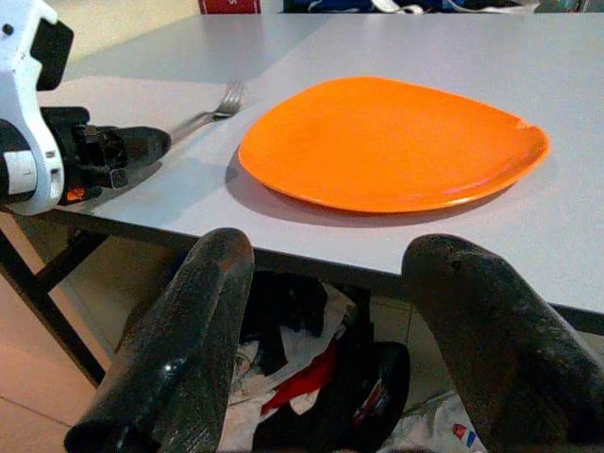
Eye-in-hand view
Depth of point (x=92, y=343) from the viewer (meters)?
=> 0.69
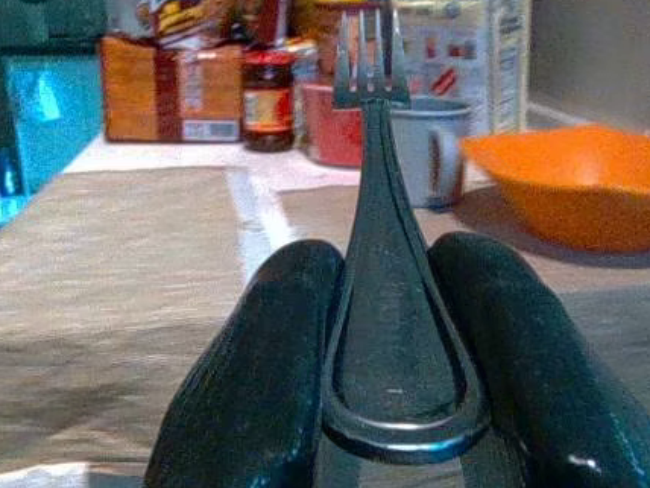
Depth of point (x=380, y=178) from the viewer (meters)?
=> 0.11
